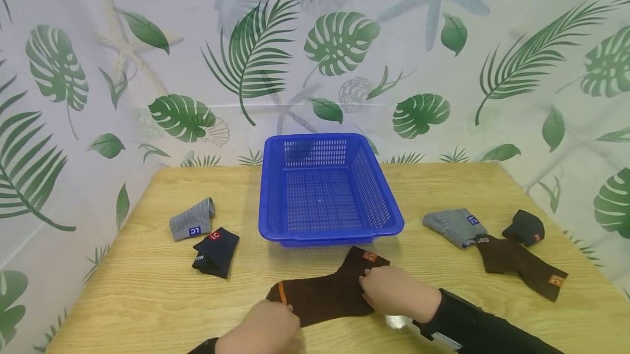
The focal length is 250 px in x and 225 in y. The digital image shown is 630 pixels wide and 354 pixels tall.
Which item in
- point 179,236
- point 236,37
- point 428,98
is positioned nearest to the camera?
point 236,37

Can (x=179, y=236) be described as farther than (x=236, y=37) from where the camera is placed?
Yes

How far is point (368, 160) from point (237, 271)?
399 millimetres

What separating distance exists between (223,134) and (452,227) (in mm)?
598

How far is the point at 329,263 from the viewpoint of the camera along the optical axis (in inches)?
20.09

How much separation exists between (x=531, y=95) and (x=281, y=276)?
0.73 metres

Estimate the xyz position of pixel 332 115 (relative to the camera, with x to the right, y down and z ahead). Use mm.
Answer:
(67, -172, 653)

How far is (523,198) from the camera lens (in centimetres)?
64.8

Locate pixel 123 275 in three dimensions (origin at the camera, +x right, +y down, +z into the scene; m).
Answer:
(-0.358, 0.215, 0.498)

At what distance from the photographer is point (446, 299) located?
0.33m

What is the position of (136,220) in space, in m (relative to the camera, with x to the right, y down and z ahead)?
(-0.396, 0.114, 0.593)

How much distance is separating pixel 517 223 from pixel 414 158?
0.981 ft

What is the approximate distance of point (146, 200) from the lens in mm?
643

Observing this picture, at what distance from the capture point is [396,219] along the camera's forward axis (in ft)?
1.56

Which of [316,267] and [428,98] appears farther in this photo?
[428,98]

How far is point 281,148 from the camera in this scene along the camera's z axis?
2.277 ft

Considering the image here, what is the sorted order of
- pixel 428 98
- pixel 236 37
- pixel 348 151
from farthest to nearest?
pixel 348 151 → pixel 428 98 → pixel 236 37

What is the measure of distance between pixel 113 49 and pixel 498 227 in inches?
35.61

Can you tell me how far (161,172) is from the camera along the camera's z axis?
72.5cm

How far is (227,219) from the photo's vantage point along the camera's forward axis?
593 mm

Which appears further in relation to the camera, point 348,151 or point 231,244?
point 348,151

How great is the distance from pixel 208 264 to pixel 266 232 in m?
0.14

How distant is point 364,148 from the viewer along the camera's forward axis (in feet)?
2.13
